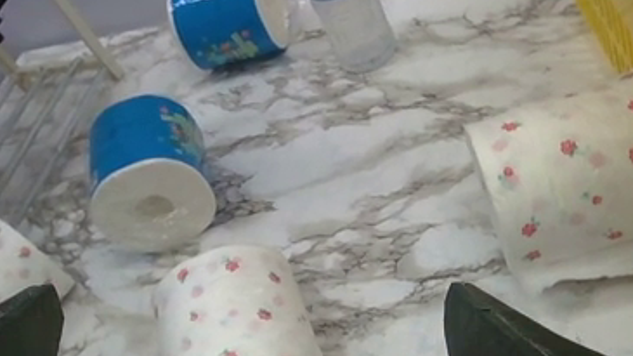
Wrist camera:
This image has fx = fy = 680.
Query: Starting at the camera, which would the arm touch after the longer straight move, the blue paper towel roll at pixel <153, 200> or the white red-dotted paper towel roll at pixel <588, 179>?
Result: The blue paper towel roll.
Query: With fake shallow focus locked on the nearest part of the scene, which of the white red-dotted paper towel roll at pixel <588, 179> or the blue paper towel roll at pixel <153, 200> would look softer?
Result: The blue paper towel roll.
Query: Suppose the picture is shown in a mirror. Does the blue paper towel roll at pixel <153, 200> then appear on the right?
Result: Yes.
